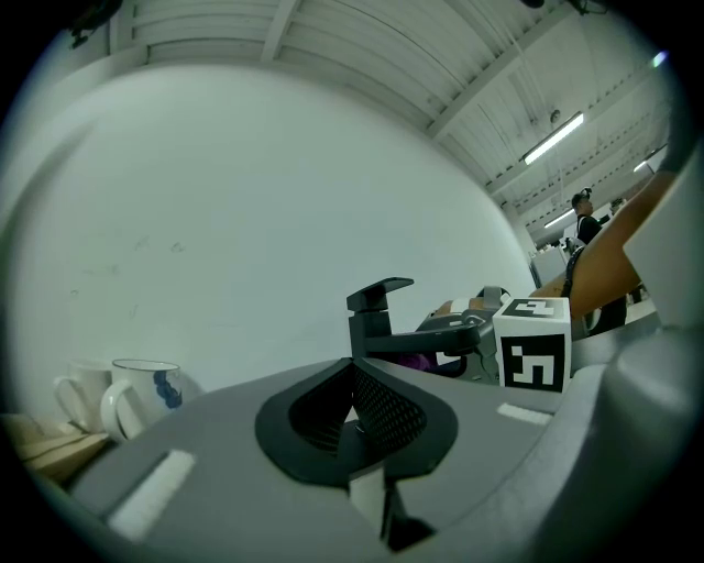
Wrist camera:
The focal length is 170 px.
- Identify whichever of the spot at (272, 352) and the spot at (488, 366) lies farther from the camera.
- The spot at (272, 352)
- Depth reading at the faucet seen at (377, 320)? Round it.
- 0.20 meters
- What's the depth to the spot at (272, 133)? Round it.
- 0.33 meters
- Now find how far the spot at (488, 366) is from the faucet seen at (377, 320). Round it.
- 0.14 meters
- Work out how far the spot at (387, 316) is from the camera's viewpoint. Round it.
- 0.21 meters
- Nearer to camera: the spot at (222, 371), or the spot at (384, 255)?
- The spot at (222, 371)
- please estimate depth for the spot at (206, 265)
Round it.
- 0.19 meters
